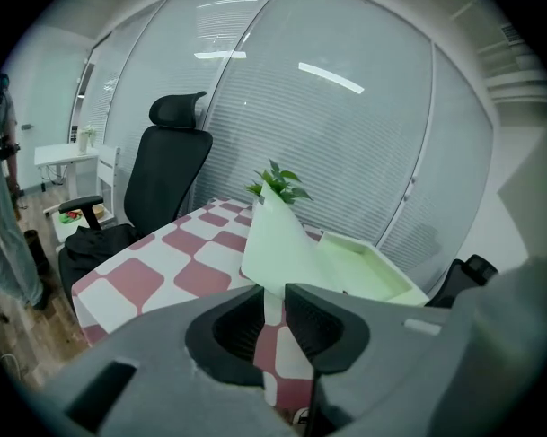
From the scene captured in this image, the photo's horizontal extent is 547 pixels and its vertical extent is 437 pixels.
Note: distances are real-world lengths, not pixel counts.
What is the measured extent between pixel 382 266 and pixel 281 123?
2.233 feet

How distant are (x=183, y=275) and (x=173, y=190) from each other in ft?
1.36

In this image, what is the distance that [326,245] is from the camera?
1.520 feet

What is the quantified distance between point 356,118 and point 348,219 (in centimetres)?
49.1

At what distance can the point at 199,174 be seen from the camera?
630mm

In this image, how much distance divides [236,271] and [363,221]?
2.252ft

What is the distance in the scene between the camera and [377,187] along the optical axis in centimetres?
57.5

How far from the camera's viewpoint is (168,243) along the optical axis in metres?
0.24

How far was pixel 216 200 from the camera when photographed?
54.1 cm

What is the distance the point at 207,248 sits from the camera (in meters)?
0.27

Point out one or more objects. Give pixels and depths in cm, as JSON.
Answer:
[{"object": "potted plant", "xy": [277, 181], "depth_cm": 40.9}]

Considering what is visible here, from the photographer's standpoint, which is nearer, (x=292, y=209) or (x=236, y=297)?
(x=236, y=297)

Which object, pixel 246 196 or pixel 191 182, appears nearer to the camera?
pixel 191 182

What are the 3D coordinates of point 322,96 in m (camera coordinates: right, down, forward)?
(0.211, -0.540, 0.457)

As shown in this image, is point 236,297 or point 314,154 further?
point 314,154

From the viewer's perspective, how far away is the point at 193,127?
0.43 m

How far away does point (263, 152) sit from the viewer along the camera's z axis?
0.58 metres

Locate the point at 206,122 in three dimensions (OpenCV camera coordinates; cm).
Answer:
(-32.2, -45.8, 53.0)
